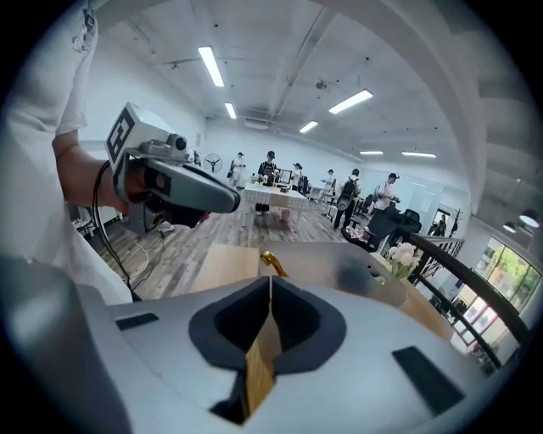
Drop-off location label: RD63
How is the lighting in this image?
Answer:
The room is brightly lit by ceiling lights, with daylight coming through the windows on the right.
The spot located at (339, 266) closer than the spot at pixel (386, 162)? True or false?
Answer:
true
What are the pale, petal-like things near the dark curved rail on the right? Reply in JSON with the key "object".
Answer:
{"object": "flowers"}
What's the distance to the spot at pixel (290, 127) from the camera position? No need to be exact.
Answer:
4.7 m
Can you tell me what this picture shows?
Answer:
A wide fisheye view from a gripper shows a bright white room with a wood-look floor, where a person in white holds another gripper-like device and several people stand around in the background.
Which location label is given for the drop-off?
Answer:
It's RD63.
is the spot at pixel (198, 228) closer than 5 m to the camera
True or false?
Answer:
true
